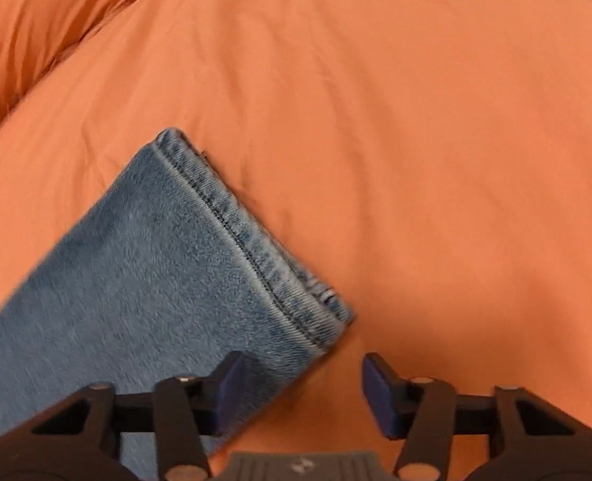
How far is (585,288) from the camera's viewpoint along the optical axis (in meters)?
0.144

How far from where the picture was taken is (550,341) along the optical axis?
0.142 m

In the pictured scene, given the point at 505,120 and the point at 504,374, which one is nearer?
the point at 504,374

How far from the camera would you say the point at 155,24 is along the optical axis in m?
0.322

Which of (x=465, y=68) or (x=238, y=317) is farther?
(x=465, y=68)

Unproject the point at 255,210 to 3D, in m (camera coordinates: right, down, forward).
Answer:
(-0.021, -0.016, 0.202)

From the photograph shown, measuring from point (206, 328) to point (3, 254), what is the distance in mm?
231

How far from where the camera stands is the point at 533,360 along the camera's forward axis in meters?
0.141

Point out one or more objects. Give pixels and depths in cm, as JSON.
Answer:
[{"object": "hem", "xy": [249, 233], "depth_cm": 18.3}]

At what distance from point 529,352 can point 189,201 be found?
0.179 metres

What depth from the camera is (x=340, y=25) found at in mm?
241

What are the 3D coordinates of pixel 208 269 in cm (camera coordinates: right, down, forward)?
(-4.1, 1.3, 18.1)

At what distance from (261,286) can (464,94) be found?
15.5cm

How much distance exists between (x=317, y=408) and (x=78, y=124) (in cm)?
29.3

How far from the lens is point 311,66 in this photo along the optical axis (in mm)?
232

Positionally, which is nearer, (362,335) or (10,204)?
(362,335)

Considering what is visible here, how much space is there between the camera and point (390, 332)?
0.536ft

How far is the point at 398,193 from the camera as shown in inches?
7.36
